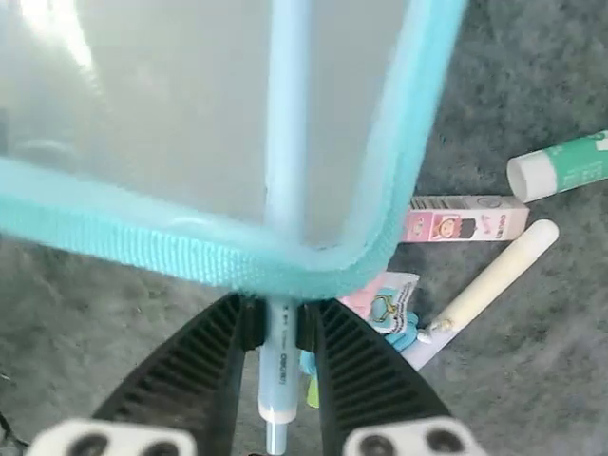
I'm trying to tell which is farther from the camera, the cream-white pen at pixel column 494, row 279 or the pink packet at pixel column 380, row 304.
The pink packet.

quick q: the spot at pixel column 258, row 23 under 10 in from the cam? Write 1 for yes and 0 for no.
1

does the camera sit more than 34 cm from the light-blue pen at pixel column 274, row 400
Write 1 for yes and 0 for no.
0

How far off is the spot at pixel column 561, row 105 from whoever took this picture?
18.2 cm.

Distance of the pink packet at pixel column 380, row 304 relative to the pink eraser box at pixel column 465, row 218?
6.2 cm.

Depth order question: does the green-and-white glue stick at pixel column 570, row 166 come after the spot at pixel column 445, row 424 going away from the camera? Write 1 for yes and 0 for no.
1

